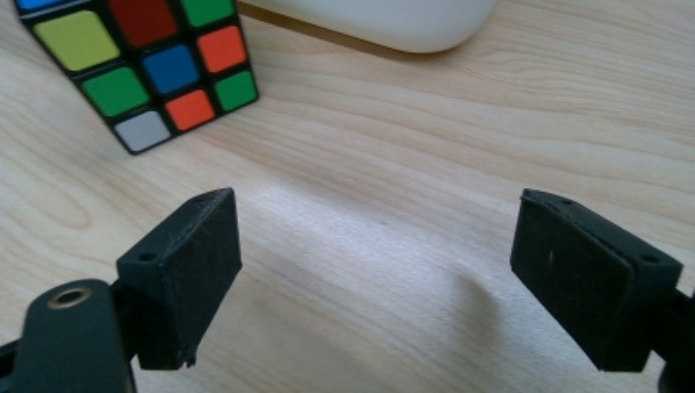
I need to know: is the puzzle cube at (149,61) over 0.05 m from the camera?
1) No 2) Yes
2) Yes

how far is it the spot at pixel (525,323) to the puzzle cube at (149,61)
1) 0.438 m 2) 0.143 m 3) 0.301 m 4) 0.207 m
2) 0.143 m

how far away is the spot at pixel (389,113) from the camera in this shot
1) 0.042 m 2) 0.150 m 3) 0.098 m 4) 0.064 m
2) 0.150 m

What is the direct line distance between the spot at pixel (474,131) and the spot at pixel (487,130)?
0.006 m

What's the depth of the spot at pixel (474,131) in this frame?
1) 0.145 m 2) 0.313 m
1) 0.145 m

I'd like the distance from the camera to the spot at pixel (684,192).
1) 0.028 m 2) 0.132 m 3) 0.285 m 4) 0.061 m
2) 0.132 m

